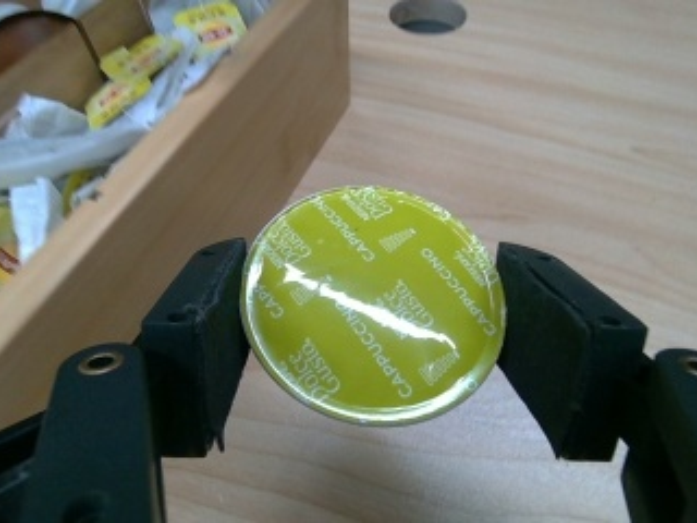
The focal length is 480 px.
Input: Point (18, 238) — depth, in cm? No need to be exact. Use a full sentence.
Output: Seen from the camera, point (18, 238) lies at a depth of 13 cm.
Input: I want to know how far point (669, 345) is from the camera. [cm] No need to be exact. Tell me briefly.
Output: In camera coordinates, point (669, 345) has a depth of 17 cm.
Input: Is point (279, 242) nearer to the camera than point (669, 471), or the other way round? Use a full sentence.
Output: When point (669, 471) and point (279, 242) are compared by distance to the camera, the closer is point (669, 471).
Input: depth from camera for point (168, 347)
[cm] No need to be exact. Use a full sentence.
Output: Relative to the camera, point (168, 347) sits at a depth of 7 cm.
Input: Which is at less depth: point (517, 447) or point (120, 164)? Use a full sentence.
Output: Measured from the camera, the closer of point (517, 447) and point (120, 164) is point (120, 164).
